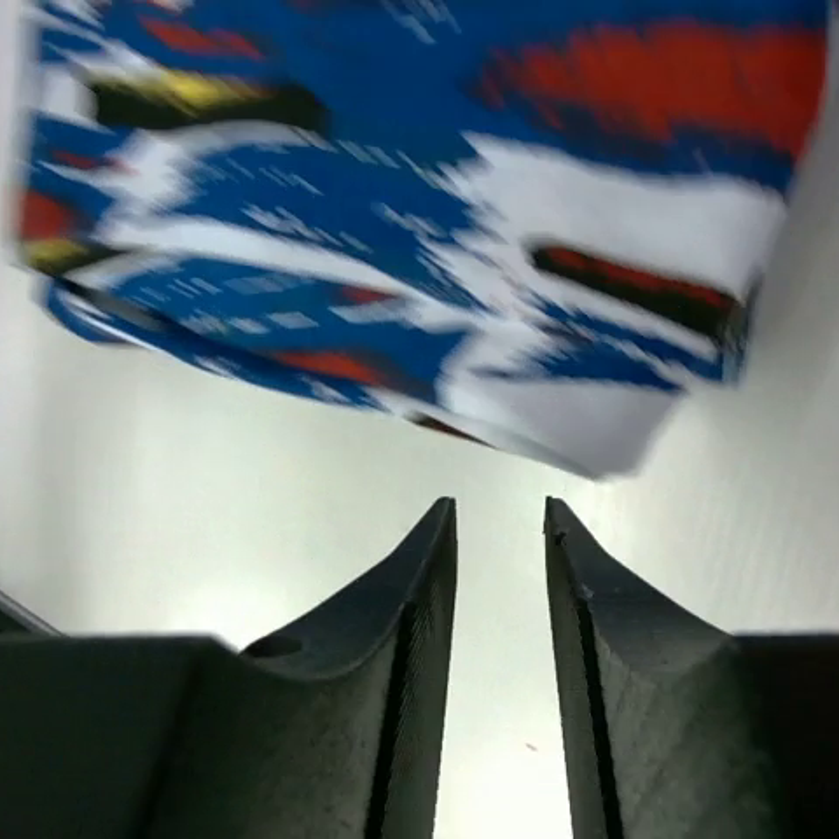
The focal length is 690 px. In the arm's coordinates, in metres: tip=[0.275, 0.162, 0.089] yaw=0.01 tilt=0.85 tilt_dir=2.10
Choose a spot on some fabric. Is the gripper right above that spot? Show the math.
Fabric: pixel (481, 219)
Spot straight below the gripper: (628, 450)
Offset right in the image ≈ -0.018 m
Offset up in the image ≈ 0.066 m
Image right, in the arm's axes = (cos(yaw), sin(yaw)) = (cos(0.01), sin(0.01)) = (1.000, 0.010)
Image up, in the arm's axes = (-sin(yaw), cos(yaw)) = (-0.010, 1.000)
Move = offset right × image right + offset up × image up = -0.018 × (1.000, 0.010) + 0.066 × (-0.010, 1.000) = (-0.019, 0.066) m
Goal = tip + move = (0.275, 0.162) + (-0.019, 0.066) = (0.256, 0.228) m
Distance to move = √((-0.019)² + 0.066²) = 0.069 m
Lined up (within 0.02 m)? 0.069 ≥ 0.02, so no
